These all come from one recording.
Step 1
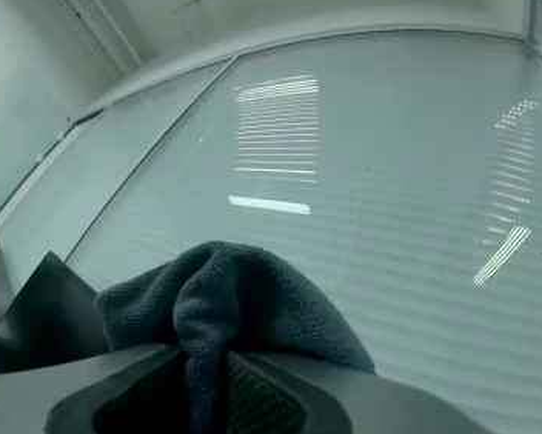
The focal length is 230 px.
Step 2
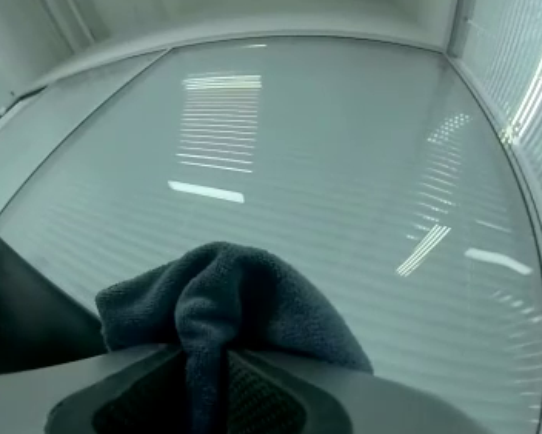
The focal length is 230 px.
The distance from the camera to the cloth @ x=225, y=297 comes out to 91 mm.
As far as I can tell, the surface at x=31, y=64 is 1535 mm from the camera.
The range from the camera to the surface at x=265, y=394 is 66 mm.
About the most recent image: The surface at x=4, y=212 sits 419 mm from the camera.
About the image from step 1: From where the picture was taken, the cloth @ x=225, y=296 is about 92 mm away.
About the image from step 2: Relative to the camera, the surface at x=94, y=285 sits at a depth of 308 mm.
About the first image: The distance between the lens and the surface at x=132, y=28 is 2137 mm.
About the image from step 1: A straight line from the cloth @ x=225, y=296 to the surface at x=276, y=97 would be 710 mm long.
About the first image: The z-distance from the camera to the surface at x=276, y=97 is 681 mm.
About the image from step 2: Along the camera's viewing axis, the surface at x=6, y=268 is 122 mm out.
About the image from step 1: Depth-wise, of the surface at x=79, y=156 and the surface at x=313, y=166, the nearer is the surface at x=313, y=166.
